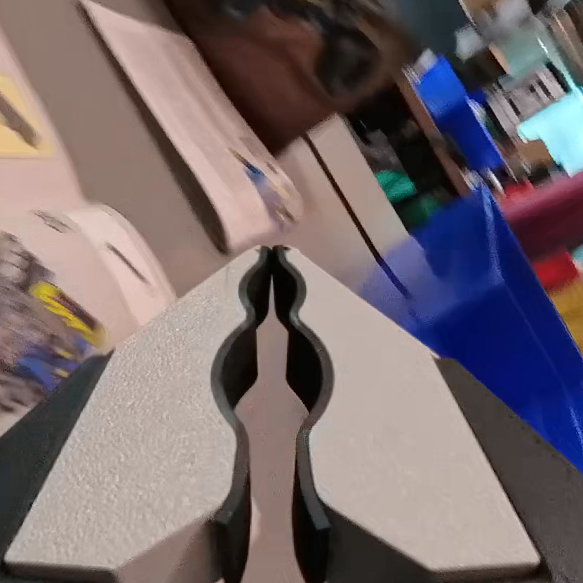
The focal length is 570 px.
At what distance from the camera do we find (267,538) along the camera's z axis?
0.201 metres

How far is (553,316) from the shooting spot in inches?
19.85

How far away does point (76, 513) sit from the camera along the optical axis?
68mm

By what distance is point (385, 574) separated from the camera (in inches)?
2.63

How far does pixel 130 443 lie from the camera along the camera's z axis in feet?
0.255

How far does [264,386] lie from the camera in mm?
246

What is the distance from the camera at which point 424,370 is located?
3.65 inches

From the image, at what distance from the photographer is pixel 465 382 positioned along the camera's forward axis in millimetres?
91
